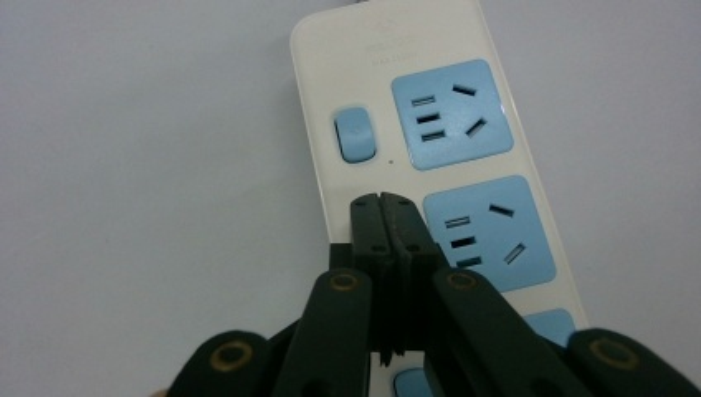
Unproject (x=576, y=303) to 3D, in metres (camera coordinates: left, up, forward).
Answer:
(-0.068, -0.032, 0.106)

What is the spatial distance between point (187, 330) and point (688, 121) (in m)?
0.218

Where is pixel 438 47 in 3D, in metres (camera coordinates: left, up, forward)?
(-0.031, 0.053, 0.124)

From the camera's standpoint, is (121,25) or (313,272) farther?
(121,25)

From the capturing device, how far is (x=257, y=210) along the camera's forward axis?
0.146 m

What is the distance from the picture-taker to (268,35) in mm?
163

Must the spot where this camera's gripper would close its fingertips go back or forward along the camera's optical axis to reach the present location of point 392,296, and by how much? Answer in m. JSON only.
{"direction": "back", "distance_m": 0.035}

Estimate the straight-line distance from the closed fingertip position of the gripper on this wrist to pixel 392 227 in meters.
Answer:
0.029

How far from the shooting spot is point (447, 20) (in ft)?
0.415

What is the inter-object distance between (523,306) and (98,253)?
0.160m

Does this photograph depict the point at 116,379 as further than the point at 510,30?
No

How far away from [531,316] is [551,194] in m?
0.058

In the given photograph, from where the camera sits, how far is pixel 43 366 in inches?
5.43

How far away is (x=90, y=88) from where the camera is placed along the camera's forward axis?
162 millimetres

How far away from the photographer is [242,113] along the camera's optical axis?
15.6 centimetres

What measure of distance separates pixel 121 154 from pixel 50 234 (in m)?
0.043

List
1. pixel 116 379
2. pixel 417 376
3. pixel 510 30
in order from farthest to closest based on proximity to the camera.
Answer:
pixel 510 30
pixel 116 379
pixel 417 376

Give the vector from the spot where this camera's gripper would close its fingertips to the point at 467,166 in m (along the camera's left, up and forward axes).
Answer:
(-0.027, 0.017, 0.003)

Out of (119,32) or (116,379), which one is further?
(119,32)

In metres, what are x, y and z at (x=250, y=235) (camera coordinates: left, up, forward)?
(0.040, -0.015, 0.145)

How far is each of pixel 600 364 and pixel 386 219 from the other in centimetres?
4.9

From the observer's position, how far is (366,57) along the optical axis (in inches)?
4.93

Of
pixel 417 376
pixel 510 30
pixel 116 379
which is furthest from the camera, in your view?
pixel 510 30

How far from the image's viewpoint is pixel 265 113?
15.5 cm

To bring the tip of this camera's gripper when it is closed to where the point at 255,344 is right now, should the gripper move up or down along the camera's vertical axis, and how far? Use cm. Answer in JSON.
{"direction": "down", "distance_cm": 1.8}

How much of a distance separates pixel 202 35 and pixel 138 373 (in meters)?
0.146

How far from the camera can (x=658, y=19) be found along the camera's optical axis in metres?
0.156
